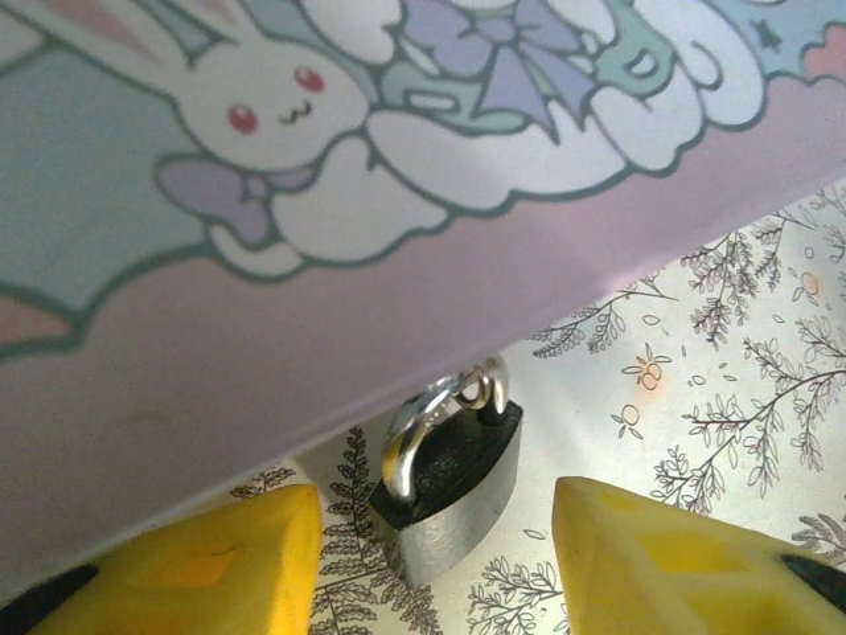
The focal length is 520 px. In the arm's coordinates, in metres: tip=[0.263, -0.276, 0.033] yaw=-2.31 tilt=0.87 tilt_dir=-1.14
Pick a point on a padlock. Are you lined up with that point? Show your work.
Padlock: pixel (450, 478)
Going straight down, the gripper lands at: (437, 506)
Gap right in the image ≈ 0.002 m
Gap up in the image ≈ 0.005 m
Image right, in the arm's axes = (cos(yaw), sin(yaw)) = (cos(-2.31), sin(-2.31)) = (-0.674, -0.739)
Image up, in the arm's axes = (-sin(yaw), cos(yaw)) = (0.739, -0.674)
Move = gap right × image right + gap up × image up = 0.002 × (-0.674, -0.739) + 0.005 × (0.739, -0.674) = (0.002, -0.005) m
New position = tip + move = (0.263, -0.276) + (0.002, -0.005) = (0.265, -0.281) m
Length of the move = √(0.002² + (-0.005)²) = 0.005 m
Lined up (within 0.02 m)? 0.005 < 0.02, so yes
